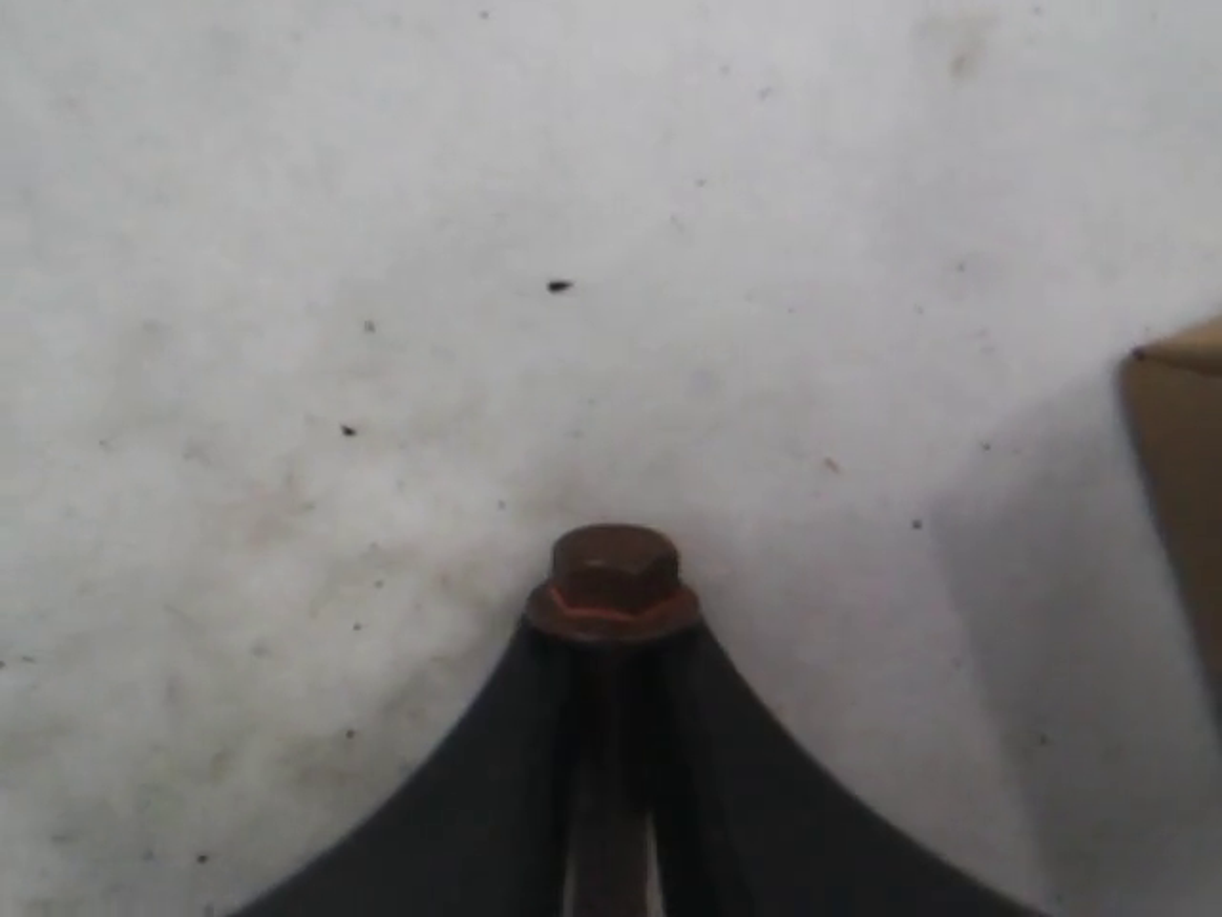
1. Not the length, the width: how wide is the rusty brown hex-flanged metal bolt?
1.8 centimeters
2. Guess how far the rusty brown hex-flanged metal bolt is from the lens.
10.5 centimeters
